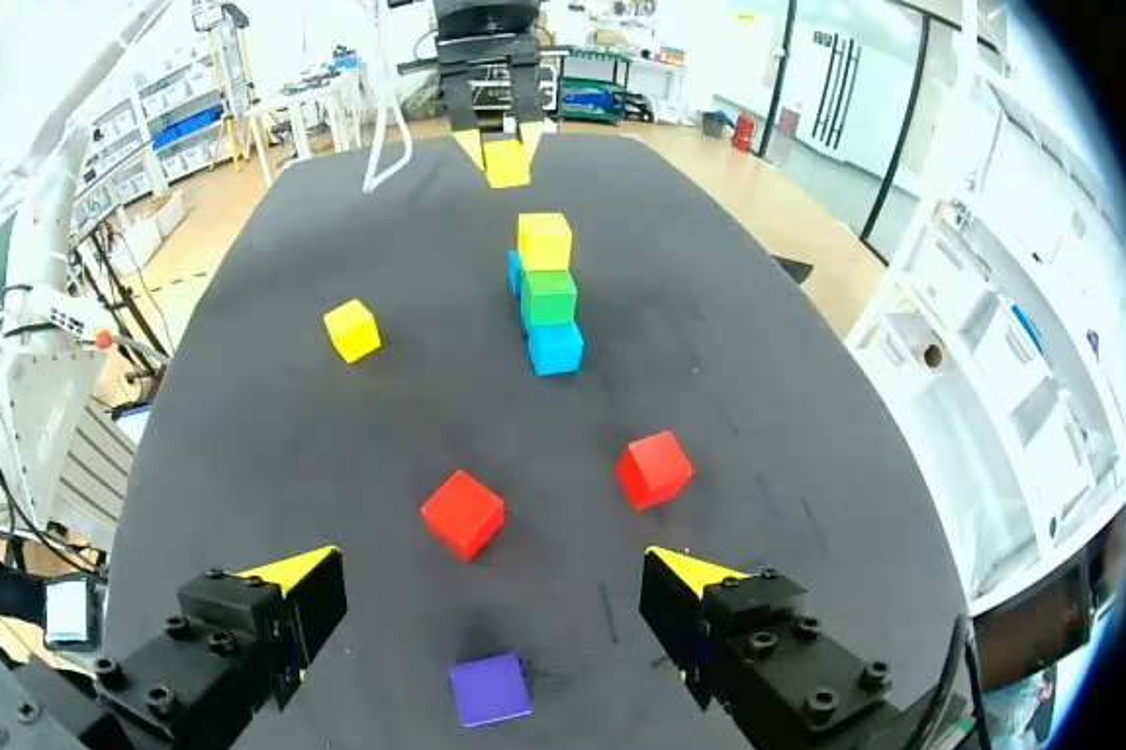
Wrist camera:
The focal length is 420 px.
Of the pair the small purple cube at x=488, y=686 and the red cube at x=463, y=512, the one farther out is the red cube.
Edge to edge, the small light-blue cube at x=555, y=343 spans 1.4 inches.
